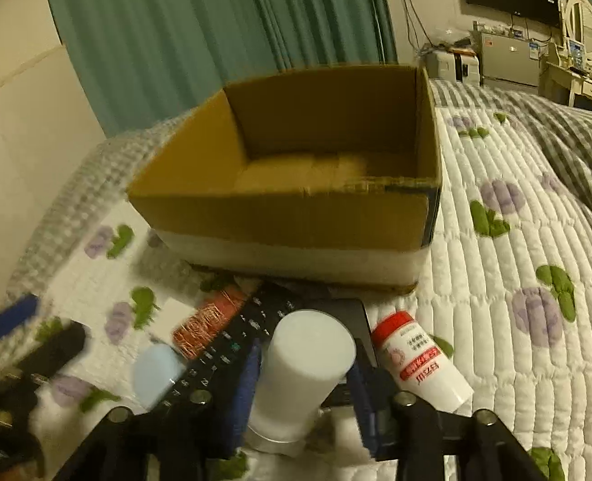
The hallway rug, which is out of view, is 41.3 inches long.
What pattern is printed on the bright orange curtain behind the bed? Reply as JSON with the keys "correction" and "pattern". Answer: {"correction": "The curtain is teal, not bright orange.", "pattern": "none visible"}
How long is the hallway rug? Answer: 41.3 inches
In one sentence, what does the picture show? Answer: A gripper is at a white cylindrical object among small items on a bed, in front of an empty cardboard box.
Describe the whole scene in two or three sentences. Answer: An open, empty cardboard box sits on a bed with a quilted cover, with a remote control, a bottle and other small items in front of it. A gripper in the foreground is around a white cylindrical object. Behind the bed are a teal curtain and, farther back, some furniture and appliances.
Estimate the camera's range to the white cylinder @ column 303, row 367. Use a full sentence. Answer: The camera sees the white cylinder @ column 303, row 367 at a depth of 9 cm.
